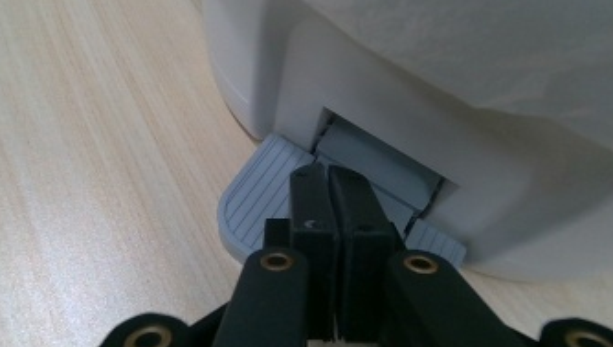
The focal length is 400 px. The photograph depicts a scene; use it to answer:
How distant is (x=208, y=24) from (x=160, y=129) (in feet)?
0.134

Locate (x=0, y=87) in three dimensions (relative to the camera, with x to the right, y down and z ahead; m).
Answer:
(-0.103, -0.029, 0.127)

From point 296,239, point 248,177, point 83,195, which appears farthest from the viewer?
point 83,195

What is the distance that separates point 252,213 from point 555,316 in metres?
0.101

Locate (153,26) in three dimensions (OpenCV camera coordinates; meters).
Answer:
(-0.060, -0.058, 0.153)

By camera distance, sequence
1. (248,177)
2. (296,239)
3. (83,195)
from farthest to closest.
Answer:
1. (83,195)
2. (248,177)
3. (296,239)

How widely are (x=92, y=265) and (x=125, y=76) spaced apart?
0.225 feet

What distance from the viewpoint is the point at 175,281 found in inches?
4.30

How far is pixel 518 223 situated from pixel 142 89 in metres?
0.123

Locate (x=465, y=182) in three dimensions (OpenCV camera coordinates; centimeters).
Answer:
(3.9, 0.2, 10.1)

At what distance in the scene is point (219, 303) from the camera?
109 mm

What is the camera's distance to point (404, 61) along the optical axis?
2.20 inches

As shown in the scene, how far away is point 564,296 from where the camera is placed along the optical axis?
12.9 centimetres

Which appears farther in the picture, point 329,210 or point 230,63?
point 230,63

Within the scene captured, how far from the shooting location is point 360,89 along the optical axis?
94 millimetres

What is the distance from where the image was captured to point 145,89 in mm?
138

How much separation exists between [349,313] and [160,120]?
9.3 cm

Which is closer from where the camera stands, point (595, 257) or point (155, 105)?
point (595, 257)

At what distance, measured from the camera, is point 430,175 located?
0.099 m

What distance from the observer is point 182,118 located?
0.442ft

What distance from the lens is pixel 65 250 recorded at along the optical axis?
10.7 centimetres
